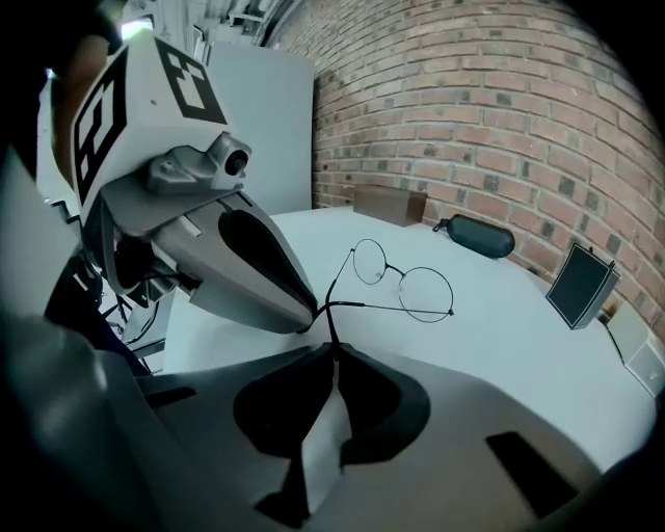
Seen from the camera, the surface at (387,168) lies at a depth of 50 centimetres.
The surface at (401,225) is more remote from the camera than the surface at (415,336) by 27 centimetres.
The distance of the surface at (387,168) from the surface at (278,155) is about 48 centimetres.
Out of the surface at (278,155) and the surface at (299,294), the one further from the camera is the surface at (278,155).
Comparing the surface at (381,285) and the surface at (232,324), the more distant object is the surface at (381,285).
